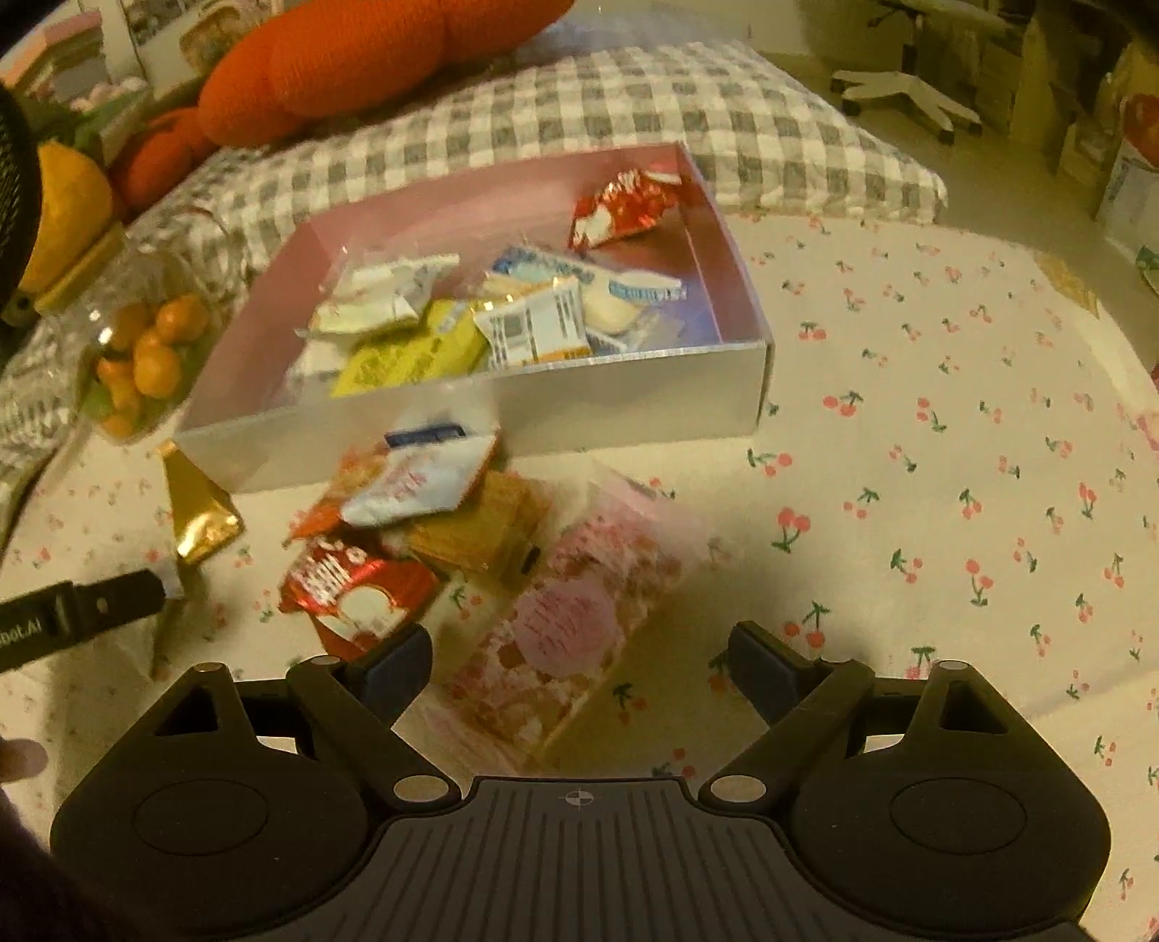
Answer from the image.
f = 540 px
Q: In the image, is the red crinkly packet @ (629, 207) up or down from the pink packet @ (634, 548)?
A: Up.
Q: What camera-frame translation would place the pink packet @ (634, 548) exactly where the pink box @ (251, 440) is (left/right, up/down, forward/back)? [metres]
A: 0.154 metres left, then 0.039 metres up, then 0.039 metres forward.
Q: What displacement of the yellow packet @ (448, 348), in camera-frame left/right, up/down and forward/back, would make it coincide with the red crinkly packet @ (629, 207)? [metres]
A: 0.085 metres right, then 0.095 metres up, then 0.042 metres forward.
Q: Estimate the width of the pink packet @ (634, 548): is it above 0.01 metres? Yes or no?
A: Yes.
